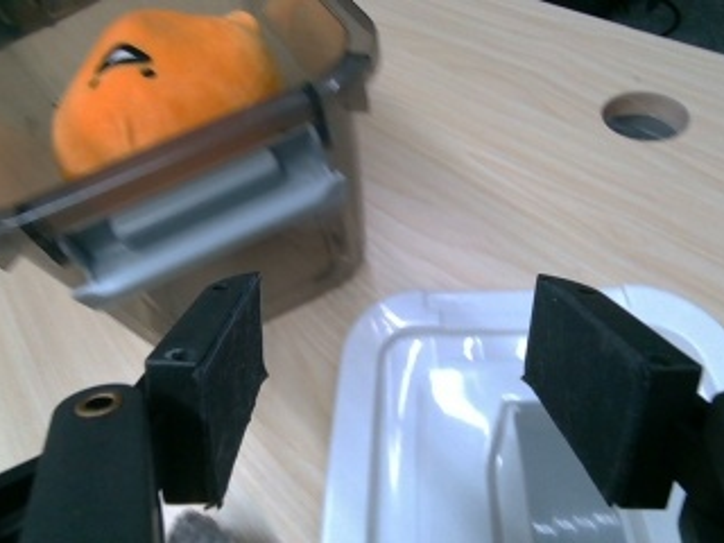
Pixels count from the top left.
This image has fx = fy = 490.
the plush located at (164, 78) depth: 22.3 centimetres
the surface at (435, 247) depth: 27.4 centimetres
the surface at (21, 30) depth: 28.3 centimetres
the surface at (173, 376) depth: 6.7 centimetres
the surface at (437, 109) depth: 34.5 centimetres
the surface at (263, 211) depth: 15.4 centimetres
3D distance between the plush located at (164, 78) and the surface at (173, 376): 19.8 centimetres
